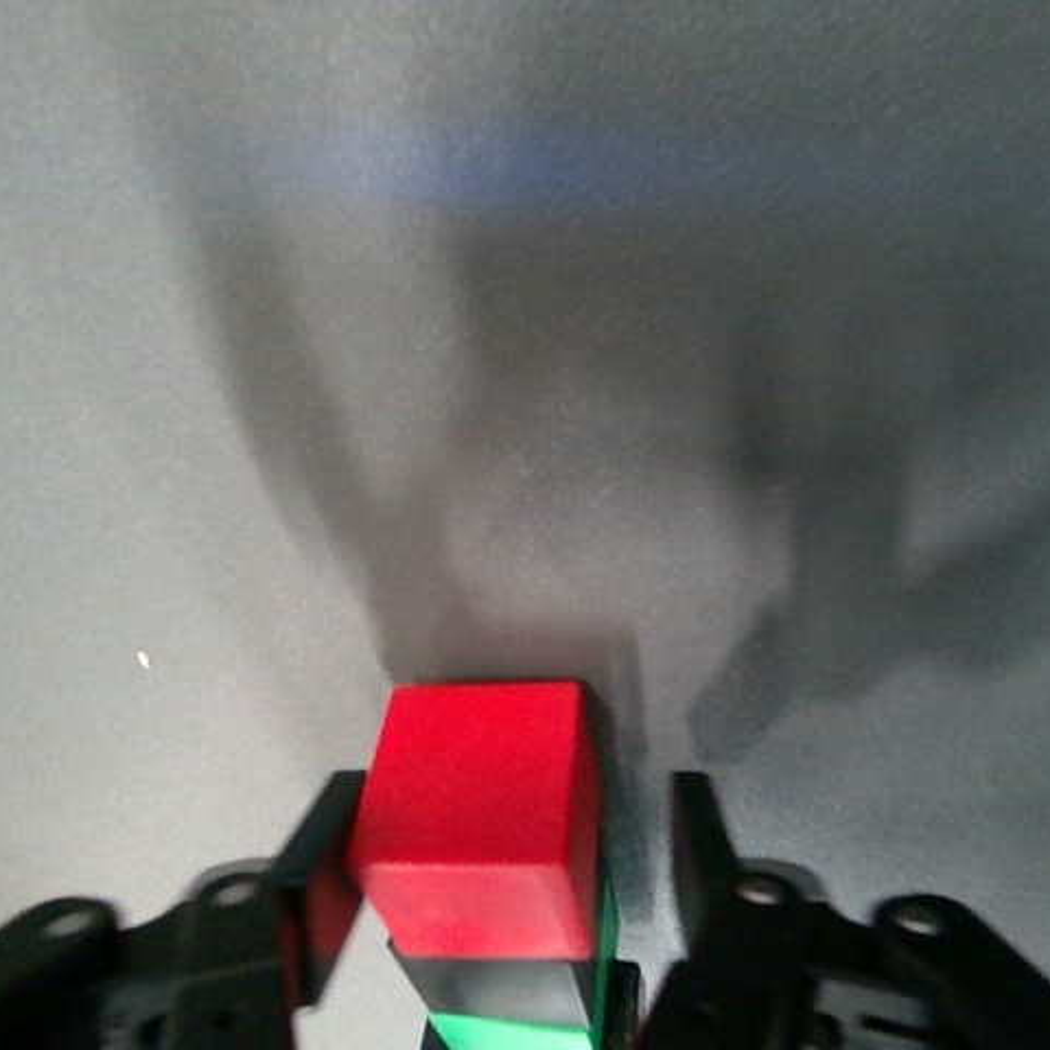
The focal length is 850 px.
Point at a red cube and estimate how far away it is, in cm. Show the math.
Location: (475, 836)
Edges: (472, 957), (476, 686)
Apparent size = √((476 − 472)² + (957 − 686)²) = 271 px
Actual size ≈ 4.6 cm
Distance from the camera = focal length × actual size ÷ apparent size = 850 × 4.6 ÷ 271 = 14.4 cm
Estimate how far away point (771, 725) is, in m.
0.149
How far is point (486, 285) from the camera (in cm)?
10.7
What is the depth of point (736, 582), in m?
0.130
